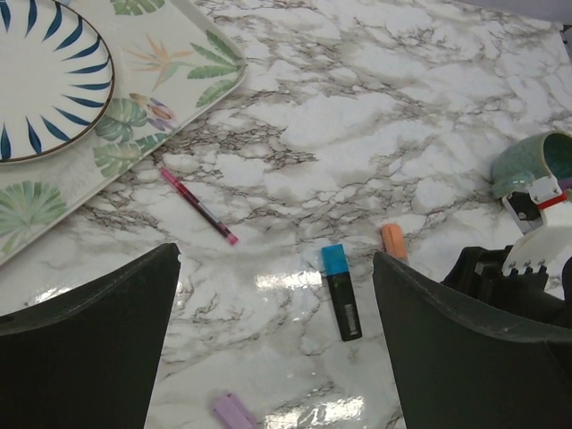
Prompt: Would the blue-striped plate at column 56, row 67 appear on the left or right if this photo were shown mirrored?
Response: right

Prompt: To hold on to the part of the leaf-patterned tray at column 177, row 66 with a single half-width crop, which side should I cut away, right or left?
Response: right

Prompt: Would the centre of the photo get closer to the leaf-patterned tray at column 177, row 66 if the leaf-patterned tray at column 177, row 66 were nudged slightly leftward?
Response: no

